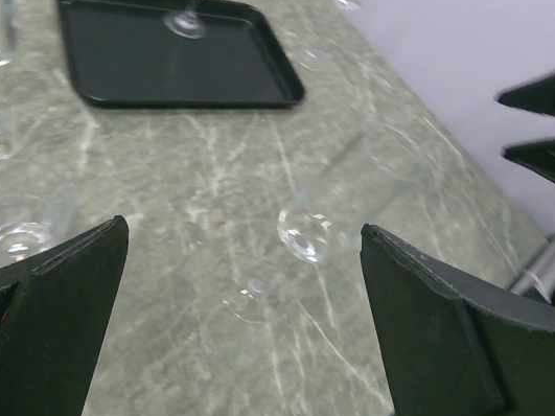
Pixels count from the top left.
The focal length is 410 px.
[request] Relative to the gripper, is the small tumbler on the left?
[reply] Yes.
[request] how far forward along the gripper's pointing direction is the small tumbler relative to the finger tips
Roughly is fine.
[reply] Approx. 14 cm.
